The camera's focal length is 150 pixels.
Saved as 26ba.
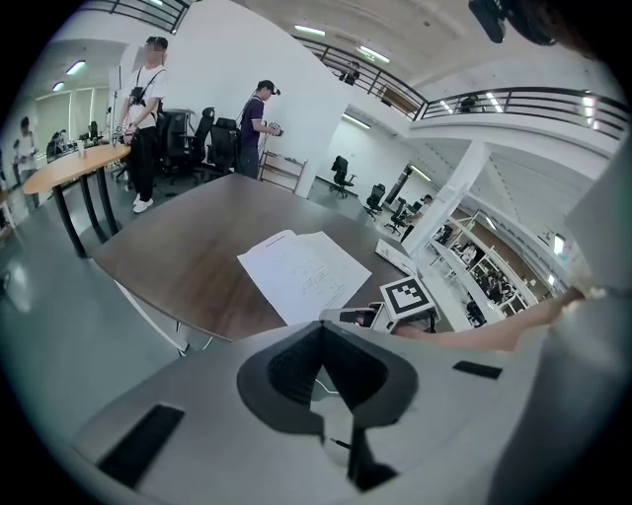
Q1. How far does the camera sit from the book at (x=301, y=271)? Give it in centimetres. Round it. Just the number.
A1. 37

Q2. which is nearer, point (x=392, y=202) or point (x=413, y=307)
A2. point (x=413, y=307)

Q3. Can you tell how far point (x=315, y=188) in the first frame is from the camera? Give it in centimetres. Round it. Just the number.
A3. 421

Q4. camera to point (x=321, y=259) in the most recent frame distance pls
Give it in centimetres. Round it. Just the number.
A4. 46

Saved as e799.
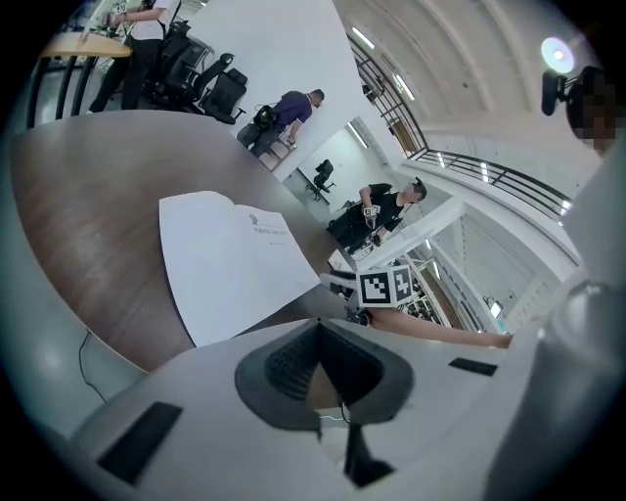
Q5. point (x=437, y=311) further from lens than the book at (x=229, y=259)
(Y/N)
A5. Y.

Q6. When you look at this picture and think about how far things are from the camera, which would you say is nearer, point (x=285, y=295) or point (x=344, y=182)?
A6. point (x=285, y=295)

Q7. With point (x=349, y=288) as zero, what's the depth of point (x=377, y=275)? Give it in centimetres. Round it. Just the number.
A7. -6

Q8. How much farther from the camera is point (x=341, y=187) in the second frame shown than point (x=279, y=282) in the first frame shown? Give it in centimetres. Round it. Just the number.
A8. 448

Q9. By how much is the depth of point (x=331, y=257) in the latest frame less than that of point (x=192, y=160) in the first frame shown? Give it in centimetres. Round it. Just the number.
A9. 108

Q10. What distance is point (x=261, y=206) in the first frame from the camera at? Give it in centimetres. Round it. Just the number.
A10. 60

